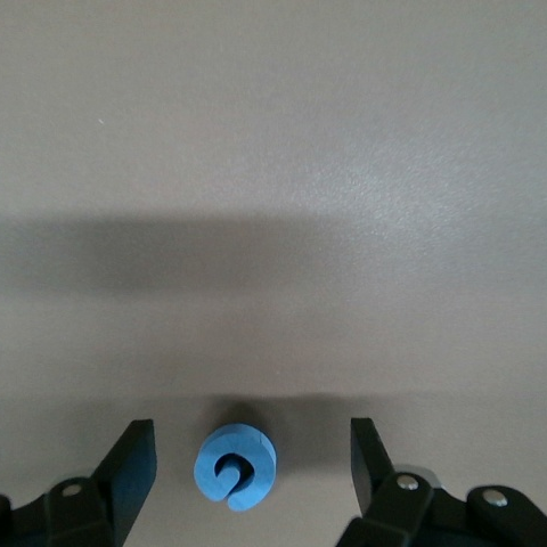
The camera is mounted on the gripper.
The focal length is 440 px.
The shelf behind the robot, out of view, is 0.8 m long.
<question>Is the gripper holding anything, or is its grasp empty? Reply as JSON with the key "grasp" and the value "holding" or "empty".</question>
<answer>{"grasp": "empty"}</answer>
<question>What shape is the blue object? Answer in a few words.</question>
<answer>Round, with a curled cutout</answer>
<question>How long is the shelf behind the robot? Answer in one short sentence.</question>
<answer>The shelf is 0.8 m long.</answer>
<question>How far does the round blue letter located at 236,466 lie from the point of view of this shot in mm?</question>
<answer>173</answer>
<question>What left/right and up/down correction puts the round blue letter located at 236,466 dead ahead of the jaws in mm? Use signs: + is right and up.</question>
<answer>-6, -16</answer>
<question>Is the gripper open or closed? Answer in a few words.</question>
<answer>It is open.</answer>
